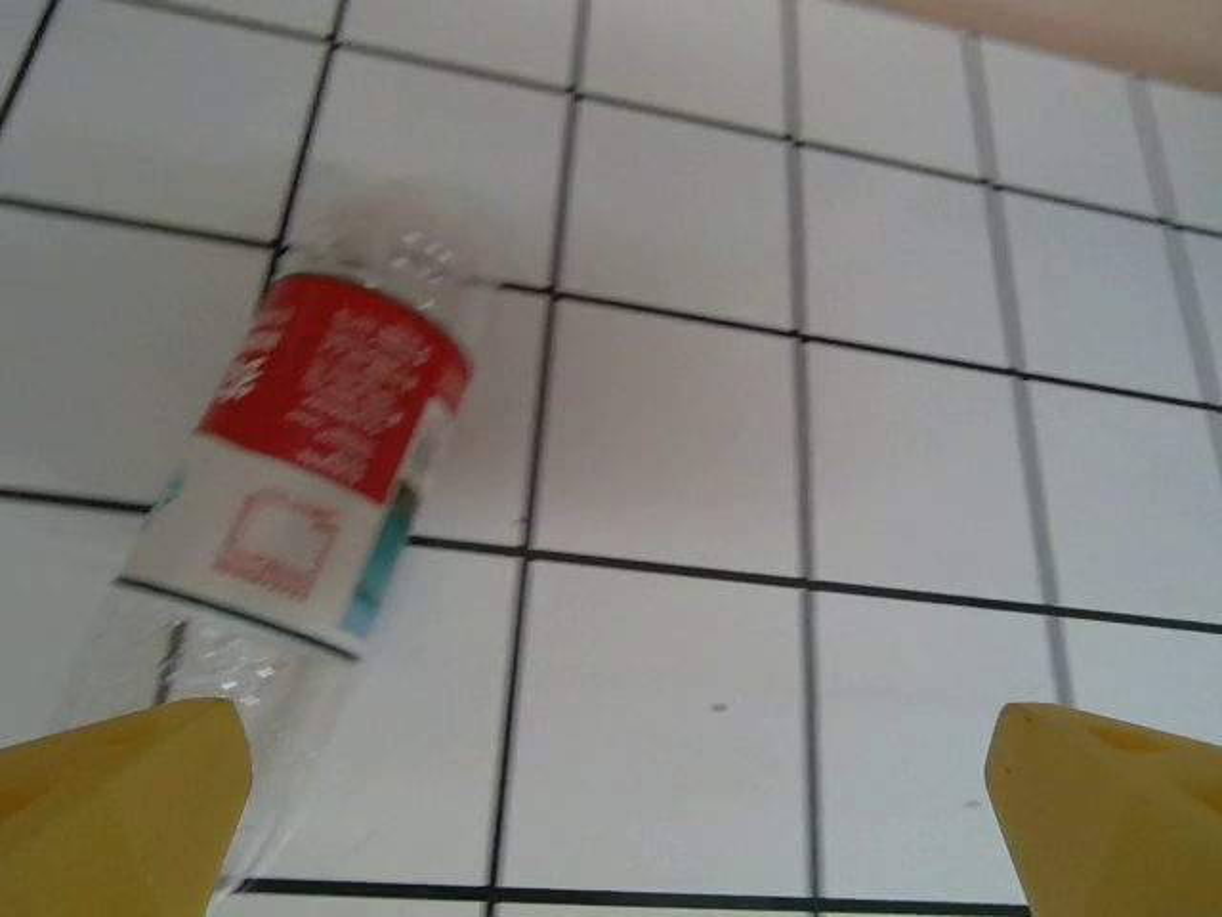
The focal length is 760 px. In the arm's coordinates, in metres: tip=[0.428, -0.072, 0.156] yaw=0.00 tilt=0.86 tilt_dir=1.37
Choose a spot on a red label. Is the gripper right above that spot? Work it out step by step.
Red label: pixel (337, 371)
Spot straight below the gripper: (505, 753)
Offset right in the image ≈ -0.054 m
Offset up in the image ≈ 0.090 m
Image right, in the arm's axes = (cos(yaw), sin(yaw)) = (cos(0.00), sin(0.00)) = (1.000, 0.000)
Image up, in the arm's axes = (-sin(yaw), cos(yaw)) = (0.000, 1.000)
Move = offset right × image right + offset up × image up = -0.054 × (1.000, 0.000) + 0.090 × (0.000, 1.000) = (-0.054, 0.090) m
Goal = tip + move = (0.428, -0.072) + (-0.054, 0.090) = (0.374, 0.018) m
Distance to move = √((-0.054)² + 0.090²) = 0.105 m
Lined up (within 0.02 m)? 0.105 ≥ 0.02, so no
